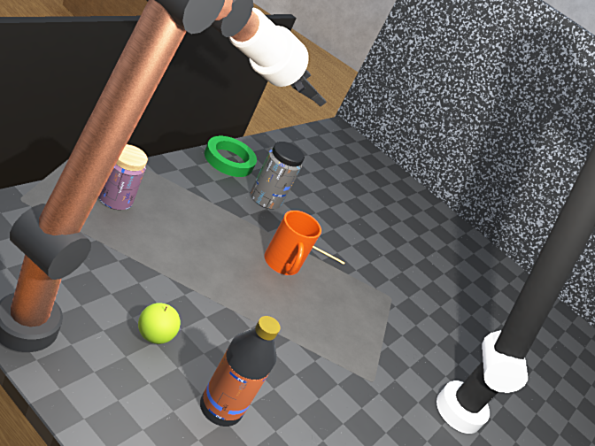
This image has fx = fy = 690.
Query: the depth at the jar @ 277,175?
A) 5174 mm B) 703 mm C) 2660 mm D) 1367 mm
Result: D)
Query: Range to the bottle @ 241,373?
A) 911 mm B) 489 mm
Result: A)
Query: Can you tell how far pixel 201,282 is from the camera?
A) 619 mm B) 1177 mm
Result: B)
